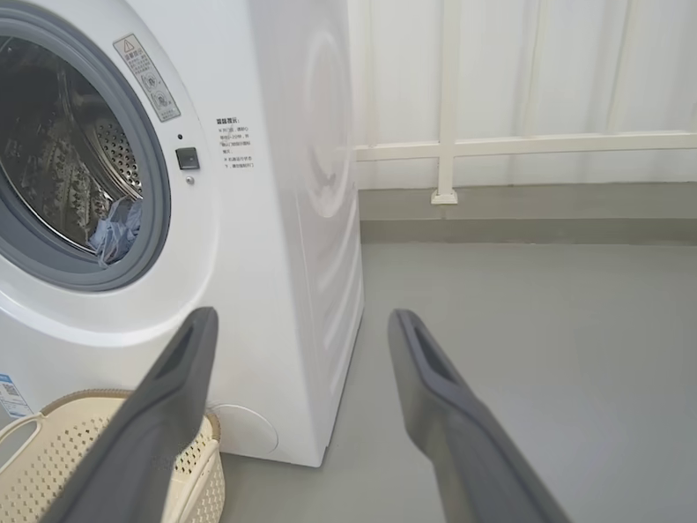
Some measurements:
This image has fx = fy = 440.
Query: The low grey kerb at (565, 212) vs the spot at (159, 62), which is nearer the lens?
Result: The spot at (159, 62).
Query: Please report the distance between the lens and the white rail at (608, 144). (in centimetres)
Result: 125.1 cm.
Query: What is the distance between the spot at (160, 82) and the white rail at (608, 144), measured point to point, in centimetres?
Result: 121.9 cm.
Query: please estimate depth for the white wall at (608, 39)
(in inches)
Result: 45.9 in.
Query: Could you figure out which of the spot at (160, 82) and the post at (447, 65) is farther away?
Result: The post at (447, 65).
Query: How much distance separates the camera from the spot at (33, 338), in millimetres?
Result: 584 mm.
